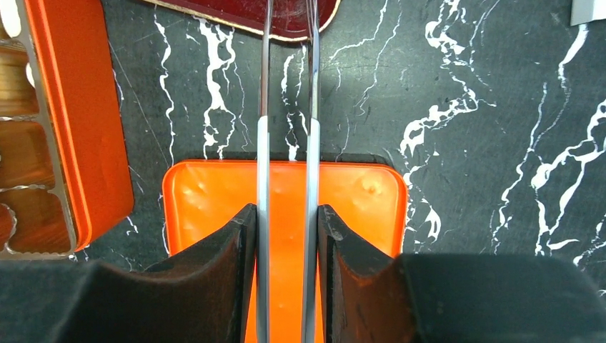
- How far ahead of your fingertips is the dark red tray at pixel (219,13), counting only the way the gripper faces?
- 13.4 cm.
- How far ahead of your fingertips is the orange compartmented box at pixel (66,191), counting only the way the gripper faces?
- 3.1 cm.
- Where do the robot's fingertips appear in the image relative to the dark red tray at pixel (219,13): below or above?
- Below.
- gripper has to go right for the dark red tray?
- No.
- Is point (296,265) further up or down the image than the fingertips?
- Down.
